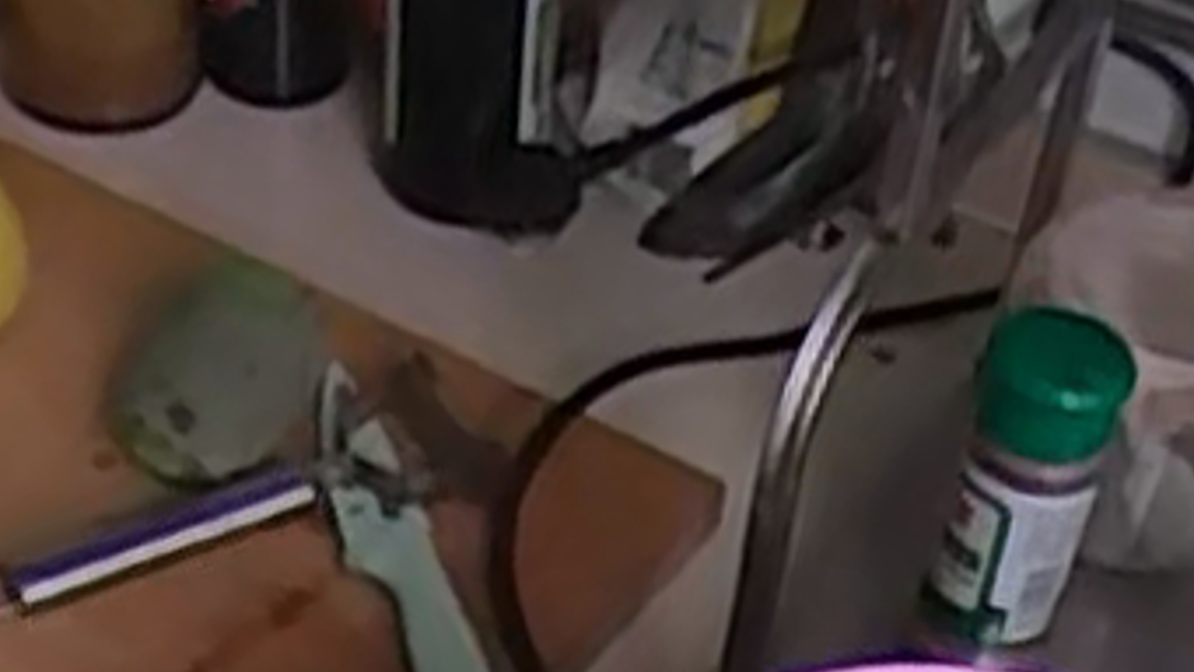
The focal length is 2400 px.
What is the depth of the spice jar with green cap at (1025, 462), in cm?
68.8
